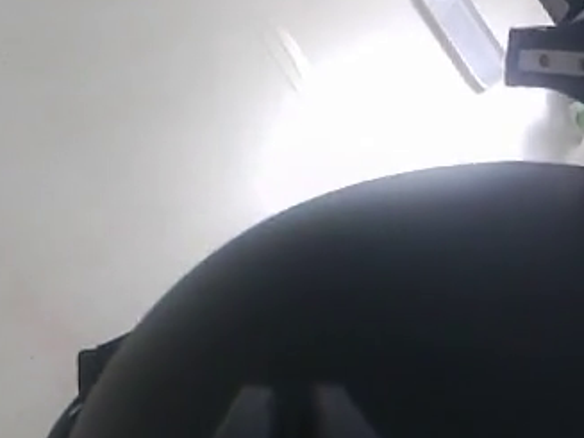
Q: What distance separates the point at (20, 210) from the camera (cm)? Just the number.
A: 54.0
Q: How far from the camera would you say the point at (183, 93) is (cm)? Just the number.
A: 72.9
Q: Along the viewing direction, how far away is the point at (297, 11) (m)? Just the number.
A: 0.964
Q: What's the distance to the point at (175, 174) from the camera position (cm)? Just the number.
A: 66.6
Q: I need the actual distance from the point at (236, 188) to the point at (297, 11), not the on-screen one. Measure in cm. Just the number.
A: 32.4
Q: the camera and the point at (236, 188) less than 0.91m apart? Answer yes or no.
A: Yes.
